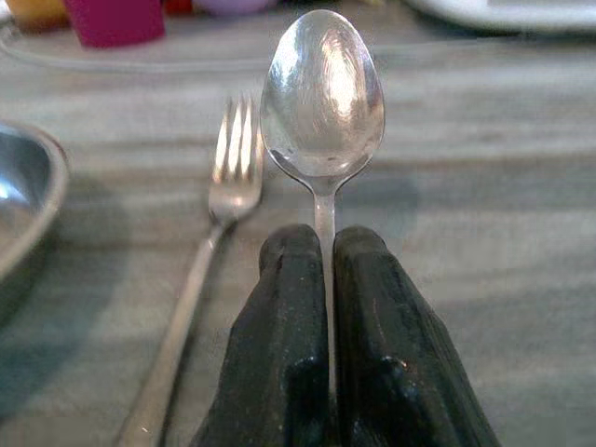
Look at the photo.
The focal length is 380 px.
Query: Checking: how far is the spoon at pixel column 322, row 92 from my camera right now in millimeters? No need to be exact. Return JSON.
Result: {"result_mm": 125}
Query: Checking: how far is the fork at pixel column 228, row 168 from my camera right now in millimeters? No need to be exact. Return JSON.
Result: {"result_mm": 164}
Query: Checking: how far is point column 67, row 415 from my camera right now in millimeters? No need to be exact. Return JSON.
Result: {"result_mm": 96}
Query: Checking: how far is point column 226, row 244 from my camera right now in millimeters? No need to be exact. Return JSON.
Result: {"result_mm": 140}
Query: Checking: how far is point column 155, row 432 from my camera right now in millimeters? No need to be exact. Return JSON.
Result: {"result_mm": 90}
